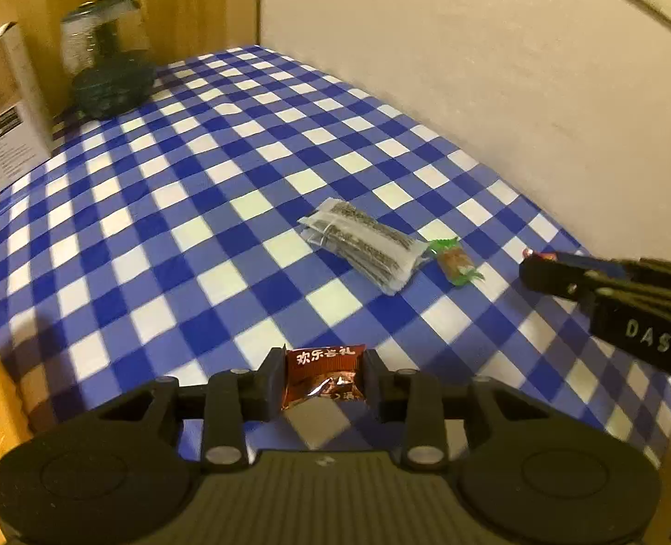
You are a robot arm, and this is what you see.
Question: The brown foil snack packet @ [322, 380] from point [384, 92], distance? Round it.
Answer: 38 cm

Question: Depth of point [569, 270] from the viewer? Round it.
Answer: 14 cm

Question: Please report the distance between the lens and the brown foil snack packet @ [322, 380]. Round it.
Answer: 14 cm

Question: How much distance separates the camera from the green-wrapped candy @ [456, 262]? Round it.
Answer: 24 cm

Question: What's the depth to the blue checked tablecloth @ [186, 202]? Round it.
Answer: 27 cm

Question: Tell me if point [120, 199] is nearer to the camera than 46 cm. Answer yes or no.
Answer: yes

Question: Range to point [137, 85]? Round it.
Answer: 34 cm

